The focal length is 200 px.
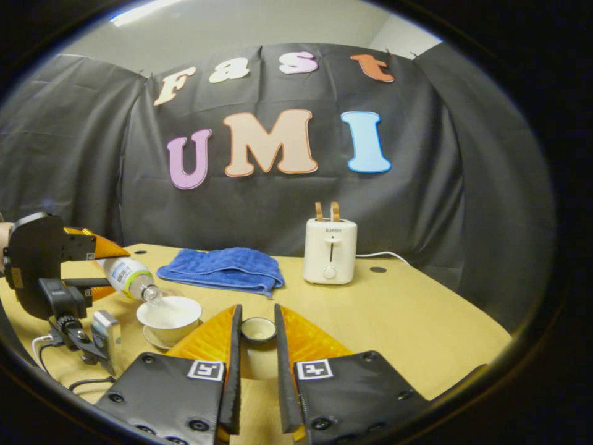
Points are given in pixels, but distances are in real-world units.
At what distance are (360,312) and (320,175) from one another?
1.856 ft

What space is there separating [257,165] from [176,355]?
78.7 centimetres

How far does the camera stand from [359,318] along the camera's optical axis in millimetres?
300

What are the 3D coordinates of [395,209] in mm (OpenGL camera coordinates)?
(367, 56, -658)

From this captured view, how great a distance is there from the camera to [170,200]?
823 mm

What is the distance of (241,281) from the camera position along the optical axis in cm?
41.6

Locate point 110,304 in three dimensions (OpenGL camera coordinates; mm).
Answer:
(-356, -187, -224)

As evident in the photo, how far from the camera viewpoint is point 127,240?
0.87 meters

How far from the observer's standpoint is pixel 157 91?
2.740 feet

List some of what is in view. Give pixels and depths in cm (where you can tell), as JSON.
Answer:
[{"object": "cream toaster", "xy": [330, 250], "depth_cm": 44.5}, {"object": "booth", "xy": [68, 154]}, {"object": "folded blue towel", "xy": [222, 268], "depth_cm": 43.8}, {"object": "bench", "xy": [407, 321], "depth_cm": 27.2}, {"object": "bottle", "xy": [131, 277]}, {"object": "teacup lid", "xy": [257, 329]}]

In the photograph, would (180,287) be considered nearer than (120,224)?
Yes

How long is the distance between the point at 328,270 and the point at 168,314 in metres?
0.35

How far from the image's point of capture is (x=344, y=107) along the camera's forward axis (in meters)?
0.69

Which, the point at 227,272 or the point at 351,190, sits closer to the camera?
the point at 227,272

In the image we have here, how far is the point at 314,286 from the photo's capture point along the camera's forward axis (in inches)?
17.98

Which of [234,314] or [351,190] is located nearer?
[234,314]

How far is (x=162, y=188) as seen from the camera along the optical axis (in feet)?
2.70

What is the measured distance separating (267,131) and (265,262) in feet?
1.99
